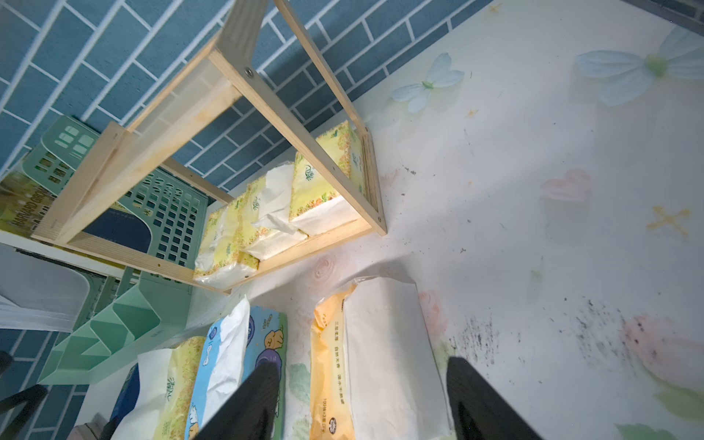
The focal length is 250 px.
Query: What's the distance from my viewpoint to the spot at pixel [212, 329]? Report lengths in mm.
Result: Relative to the camera, the spot at pixel [212, 329] sits at a depth of 335 mm.
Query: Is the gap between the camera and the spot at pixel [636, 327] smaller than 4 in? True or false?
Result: False
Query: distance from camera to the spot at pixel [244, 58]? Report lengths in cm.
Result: The spot at pixel [244, 58] sits 16.1 cm from the camera.
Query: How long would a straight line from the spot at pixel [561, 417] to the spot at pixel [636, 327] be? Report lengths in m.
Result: The spot at pixel [561, 417] and the spot at pixel [636, 327] sit about 0.080 m from each other.
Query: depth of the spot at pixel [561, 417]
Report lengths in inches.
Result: Measured from the camera, the spot at pixel [561, 417] is 6.9 in away.
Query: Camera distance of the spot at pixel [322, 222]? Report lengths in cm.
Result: The distance from the camera to the spot at pixel [322, 222] is 31.7 cm.
